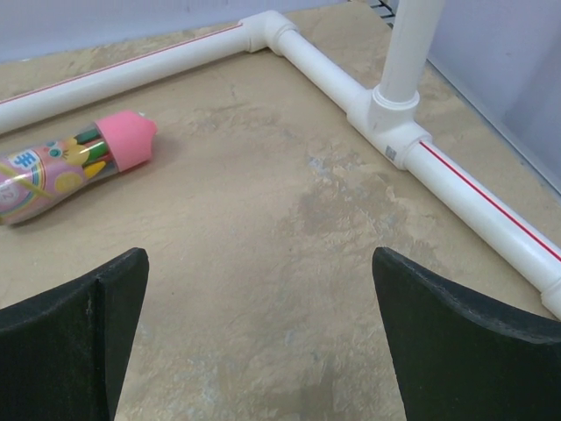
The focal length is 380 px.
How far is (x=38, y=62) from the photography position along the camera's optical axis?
40.3 cm

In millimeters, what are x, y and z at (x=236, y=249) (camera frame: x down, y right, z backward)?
(26, -30, -256)

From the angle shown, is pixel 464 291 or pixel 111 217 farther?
pixel 111 217

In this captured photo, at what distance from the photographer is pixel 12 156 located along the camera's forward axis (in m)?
0.25

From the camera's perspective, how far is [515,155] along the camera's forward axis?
1.106 ft

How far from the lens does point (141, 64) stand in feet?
1.16

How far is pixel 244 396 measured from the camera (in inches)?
7.87

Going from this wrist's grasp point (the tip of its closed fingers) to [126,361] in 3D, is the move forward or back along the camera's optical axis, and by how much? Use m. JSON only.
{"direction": "back", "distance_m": 0.025}

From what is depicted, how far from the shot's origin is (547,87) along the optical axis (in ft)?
1.05

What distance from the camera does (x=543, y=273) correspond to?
22.5cm

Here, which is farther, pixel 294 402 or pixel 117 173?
pixel 117 173

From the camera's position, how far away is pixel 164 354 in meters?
0.21

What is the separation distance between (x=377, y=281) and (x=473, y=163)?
0.680 feet

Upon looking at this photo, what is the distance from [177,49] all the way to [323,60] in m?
0.14

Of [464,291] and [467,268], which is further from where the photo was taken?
[467,268]

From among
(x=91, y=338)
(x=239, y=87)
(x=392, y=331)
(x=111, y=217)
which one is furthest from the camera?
(x=239, y=87)

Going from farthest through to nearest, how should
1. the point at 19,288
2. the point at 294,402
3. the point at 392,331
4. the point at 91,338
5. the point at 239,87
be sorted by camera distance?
the point at 239,87 > the point at 19,288 > the point at 294,402 > the point at 392,331 > the point at 91,338

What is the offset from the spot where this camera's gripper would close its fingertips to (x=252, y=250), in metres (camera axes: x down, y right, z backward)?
(0.009, -0.011, -0.106)

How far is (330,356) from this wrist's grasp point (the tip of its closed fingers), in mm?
97

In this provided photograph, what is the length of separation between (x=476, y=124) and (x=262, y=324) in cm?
25.4

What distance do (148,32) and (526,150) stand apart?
42.1 cm

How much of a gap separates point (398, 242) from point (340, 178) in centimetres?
6.7

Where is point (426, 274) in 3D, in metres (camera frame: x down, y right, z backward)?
(0.019, 0.043, -0.115)

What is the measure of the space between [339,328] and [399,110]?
0.16 metres

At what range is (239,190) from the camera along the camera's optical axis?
11.32 inches

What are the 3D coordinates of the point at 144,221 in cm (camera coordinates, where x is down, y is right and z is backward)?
(0.8, -9.9, -27.0)

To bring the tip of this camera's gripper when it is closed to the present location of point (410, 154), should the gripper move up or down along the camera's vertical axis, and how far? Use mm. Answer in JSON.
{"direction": "up", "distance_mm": 59}
